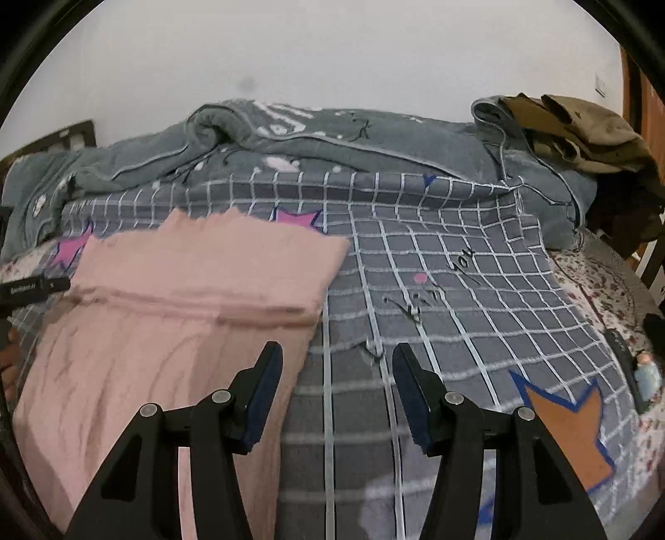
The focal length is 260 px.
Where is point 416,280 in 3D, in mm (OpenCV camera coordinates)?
(91, -4, 286)

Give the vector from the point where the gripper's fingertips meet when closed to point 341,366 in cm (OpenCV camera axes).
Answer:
(0.2, 2.6, 5.8)

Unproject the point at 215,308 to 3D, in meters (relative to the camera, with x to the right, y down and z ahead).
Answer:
(-0.112, 0.023, 0.216)

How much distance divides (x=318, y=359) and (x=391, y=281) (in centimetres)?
13.2

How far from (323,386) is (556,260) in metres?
0.542

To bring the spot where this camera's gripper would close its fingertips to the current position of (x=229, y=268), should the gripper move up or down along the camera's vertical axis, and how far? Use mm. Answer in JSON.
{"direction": "up", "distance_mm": 53}

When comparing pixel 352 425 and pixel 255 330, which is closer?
pixel 352 425

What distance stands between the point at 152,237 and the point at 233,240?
0.152 meters

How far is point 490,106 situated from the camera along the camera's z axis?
38.1cm

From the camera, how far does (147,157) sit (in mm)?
397

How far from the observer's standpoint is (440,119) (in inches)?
25.67

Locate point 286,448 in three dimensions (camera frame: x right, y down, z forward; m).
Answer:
(-0.031, 0.101, 0.131)

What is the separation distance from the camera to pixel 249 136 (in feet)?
1.358

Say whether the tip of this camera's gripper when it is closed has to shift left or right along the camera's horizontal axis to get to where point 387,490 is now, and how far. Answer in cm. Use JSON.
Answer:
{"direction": "right", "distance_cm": 2.8}

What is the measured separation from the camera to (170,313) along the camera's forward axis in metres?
0.207

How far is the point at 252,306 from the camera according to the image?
0.720 feet

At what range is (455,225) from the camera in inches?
16.86

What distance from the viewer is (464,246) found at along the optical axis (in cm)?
35.3

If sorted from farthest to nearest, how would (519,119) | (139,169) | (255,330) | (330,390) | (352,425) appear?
(139,169), (519,119), (255,330), (330,390), (352,425)

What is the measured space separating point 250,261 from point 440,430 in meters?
0.268

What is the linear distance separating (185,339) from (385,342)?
0.170 meters

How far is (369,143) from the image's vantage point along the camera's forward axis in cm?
42.6

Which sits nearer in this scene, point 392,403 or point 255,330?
point 392,403

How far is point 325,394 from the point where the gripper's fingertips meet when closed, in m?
0.056

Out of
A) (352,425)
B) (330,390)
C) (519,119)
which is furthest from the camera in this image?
(519,119)

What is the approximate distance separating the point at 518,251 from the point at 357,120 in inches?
16.89

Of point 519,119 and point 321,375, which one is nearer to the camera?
point 321,375
